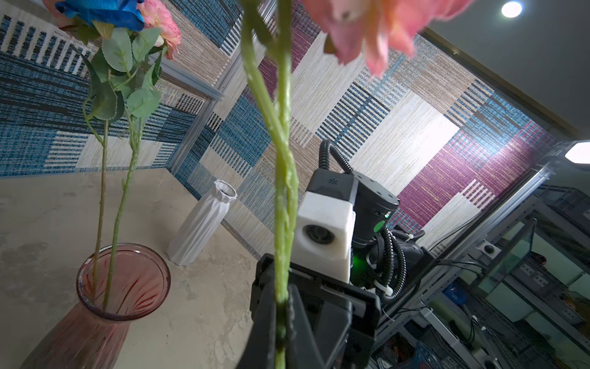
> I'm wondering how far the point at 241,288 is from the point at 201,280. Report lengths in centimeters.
Roughly 13.4 centimeters
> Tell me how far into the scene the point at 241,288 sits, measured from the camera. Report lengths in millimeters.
Roughly 657 millimeters
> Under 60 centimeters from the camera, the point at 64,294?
Yep
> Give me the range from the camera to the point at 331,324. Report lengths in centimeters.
Roughly 13.5 centimeters
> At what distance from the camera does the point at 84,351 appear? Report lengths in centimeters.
Roughly 25.5 centimeters
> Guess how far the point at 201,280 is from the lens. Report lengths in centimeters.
Roughly 58.5 centimeters
